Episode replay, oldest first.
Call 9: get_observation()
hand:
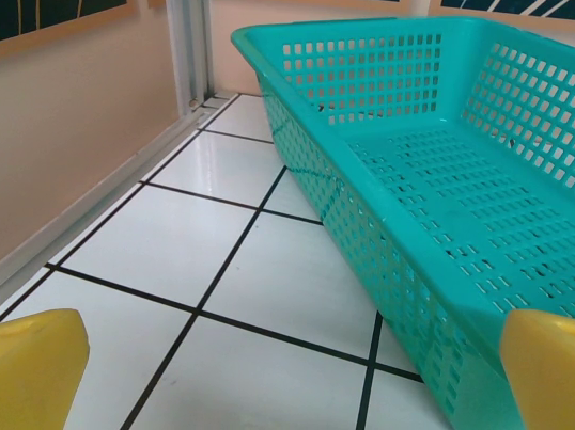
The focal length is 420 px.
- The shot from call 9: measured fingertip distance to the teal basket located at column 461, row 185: 29.6 centimeters
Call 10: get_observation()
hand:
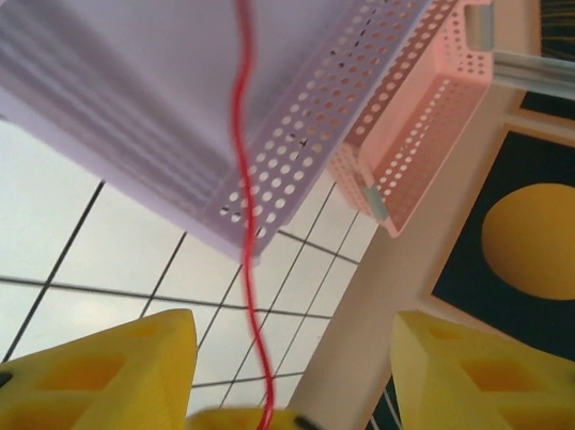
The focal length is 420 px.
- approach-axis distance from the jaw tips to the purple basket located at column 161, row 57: 24.2 centimeters
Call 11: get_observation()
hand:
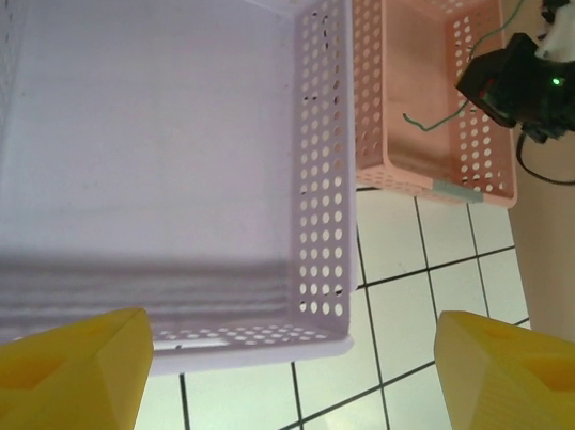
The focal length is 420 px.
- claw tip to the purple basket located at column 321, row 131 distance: 29.8 centimeters
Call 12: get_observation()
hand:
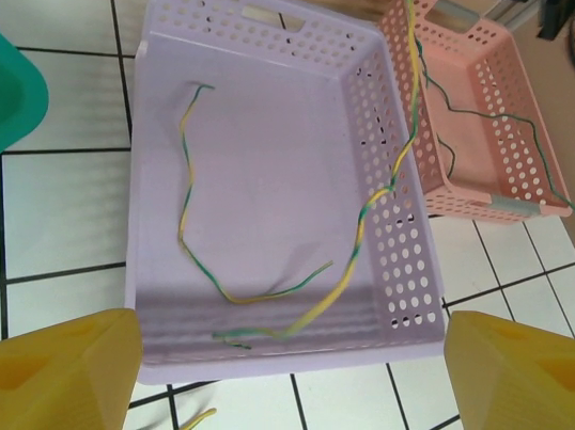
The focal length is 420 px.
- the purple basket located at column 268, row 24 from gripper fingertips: 39.6 centimeters
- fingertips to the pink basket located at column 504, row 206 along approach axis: 31.6 centimeters
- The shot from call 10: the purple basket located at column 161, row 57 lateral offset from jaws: left: 9.4 centimeters
